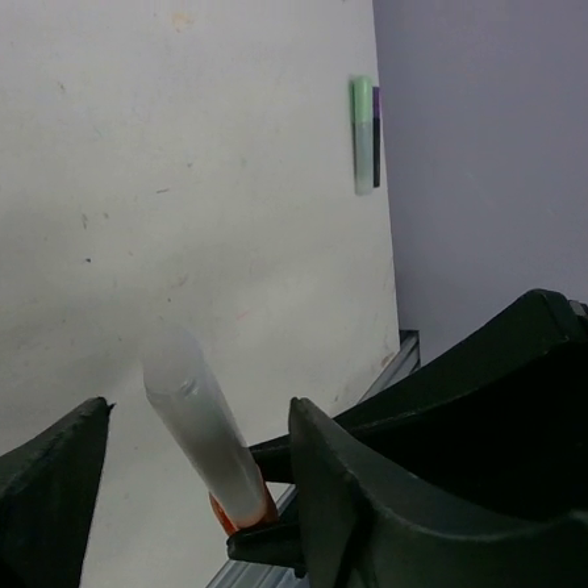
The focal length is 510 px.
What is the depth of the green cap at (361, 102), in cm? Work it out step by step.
Real size: about 4.6 cm
Edges: (361, 76), (361, 122)
Apparent size = 122 - 76 = 46 px
Distance = focal length * real size / apparent size = 510 * 4.6 / 46 = 51.0 cm
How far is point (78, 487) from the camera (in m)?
0.113
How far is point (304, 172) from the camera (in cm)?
45.8
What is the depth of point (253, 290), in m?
0.397
